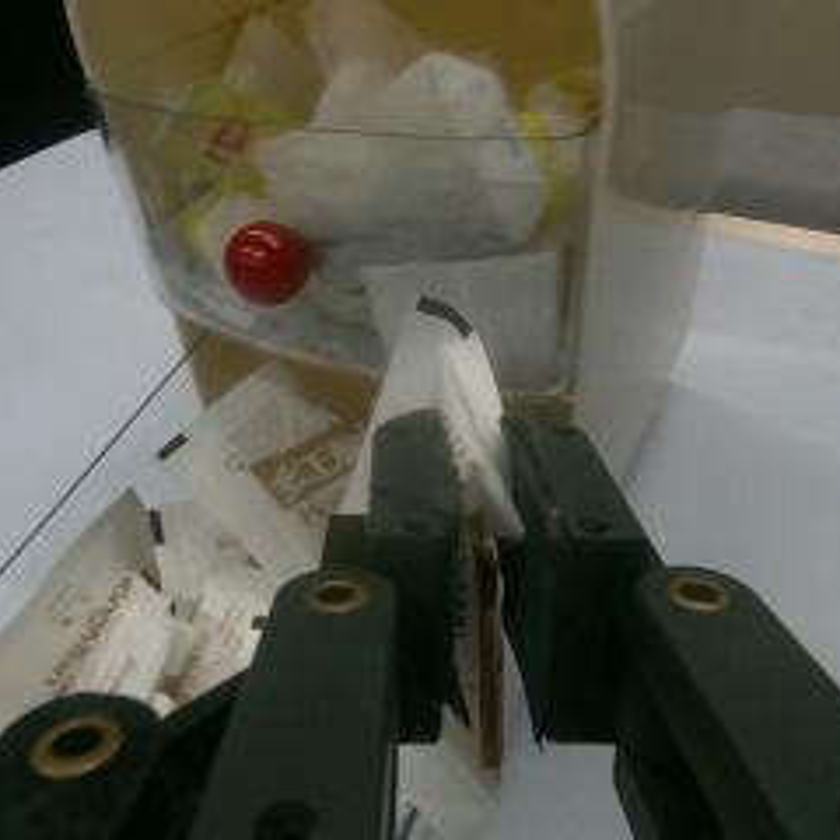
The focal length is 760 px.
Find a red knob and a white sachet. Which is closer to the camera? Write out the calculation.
Red knob: pixel (264, 264), depth ~ 15.2 cm
White sachet: pixel (442, 362), depth ~ 11.6 cm
Depths: 11.6 < 15.2
Closer: white sachet
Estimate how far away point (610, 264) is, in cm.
15.8
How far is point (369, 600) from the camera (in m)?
0.070
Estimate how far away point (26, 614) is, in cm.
19.4
